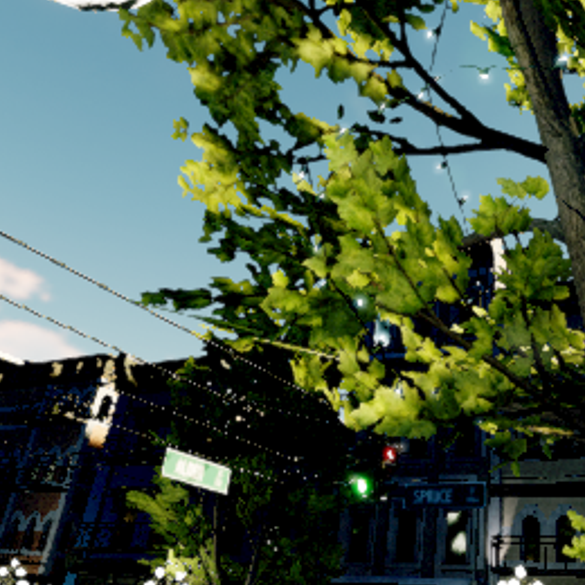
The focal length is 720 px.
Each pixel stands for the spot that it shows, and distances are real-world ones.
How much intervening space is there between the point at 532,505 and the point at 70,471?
18951 millimetres

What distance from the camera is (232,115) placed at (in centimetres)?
413

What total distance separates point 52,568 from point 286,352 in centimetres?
1416

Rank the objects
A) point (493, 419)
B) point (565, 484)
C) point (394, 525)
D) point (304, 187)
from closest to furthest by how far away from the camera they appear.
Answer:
1. point (493, 419)
2. point (304, 187)
3. point (565, 484)
4. point (394, 525)

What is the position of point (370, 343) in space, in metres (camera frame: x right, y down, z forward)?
(2.87, 1.70, 25.01)

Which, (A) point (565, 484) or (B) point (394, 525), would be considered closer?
(A) point (565, 484)

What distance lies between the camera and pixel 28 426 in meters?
33.6

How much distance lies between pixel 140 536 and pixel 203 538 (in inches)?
327

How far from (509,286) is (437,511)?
19727mm

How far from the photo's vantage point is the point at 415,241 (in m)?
2.78

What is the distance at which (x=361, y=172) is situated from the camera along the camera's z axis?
2.80 m

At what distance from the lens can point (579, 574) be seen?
57.0 feet

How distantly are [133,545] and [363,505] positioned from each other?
30.2 feet

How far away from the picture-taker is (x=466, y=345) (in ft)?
9.16

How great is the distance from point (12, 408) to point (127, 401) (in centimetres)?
761

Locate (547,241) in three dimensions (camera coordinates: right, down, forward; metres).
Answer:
(1.00, -0.20, 2.65)

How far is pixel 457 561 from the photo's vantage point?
65.9 feet

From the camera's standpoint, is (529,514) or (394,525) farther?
(394,525)

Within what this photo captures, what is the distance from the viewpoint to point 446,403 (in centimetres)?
287

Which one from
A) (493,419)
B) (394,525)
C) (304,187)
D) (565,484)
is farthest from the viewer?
(394,525)

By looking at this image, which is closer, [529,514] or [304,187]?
[304,187]

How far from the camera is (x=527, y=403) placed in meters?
2.97

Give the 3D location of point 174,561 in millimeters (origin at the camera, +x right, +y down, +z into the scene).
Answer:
(-2825, 6998, 20472)
